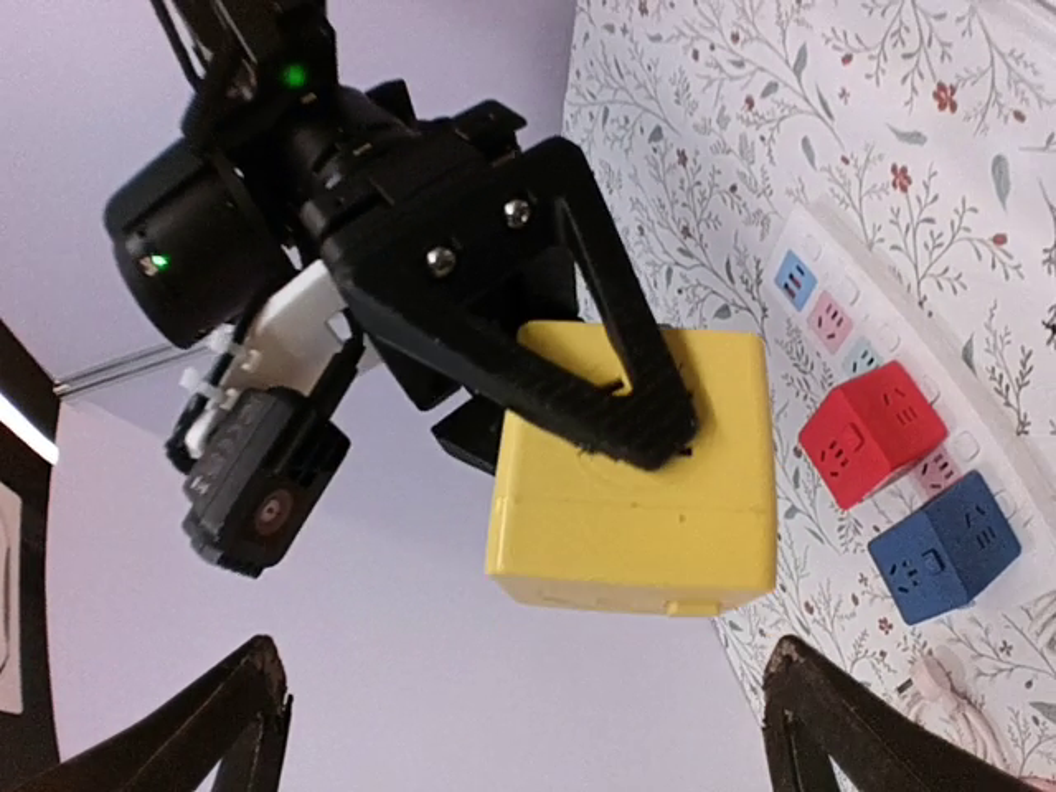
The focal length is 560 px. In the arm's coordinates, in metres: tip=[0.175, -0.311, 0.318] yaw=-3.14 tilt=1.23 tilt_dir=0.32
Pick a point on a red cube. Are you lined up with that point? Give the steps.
Red cube: pixel (875, 428)
Where the gripper would land if lowered straight down: (712, 605)
Gap right in the picture ~ -0.075 m, ignoring height (the point only appears right of the landing spot because of the viewpoint)
Gap up in the picture ~ -0.092 m, ignoring height (the point only appears above the landing spot because of the viewpoint)
Picture right, in the arm's axes = (cos(yaw), sin(yaw)) = (cos(-3.14), sin(-3.14)) = (-1.000, -0.002)
Picture up, in the arm's axes = (-sin(yaw), cos(yaw)) = (0.002, -1.000)
Move = gap right * picture right + gap up * picture up = -0.075 * (-1.000, -0.002) + (-0.092) * (0.002, -1.000) = (0.075, 0.092) m
New position = tip + move = (0.175, -0.311) + (0.075, 0.092) = (0.250, -0.219) m
Distance to move = sqrt(0.075**2 + 0.092**2) = 0.119 m
Lined up (within 0.02 m)? 0.119 >= 0.02, so no
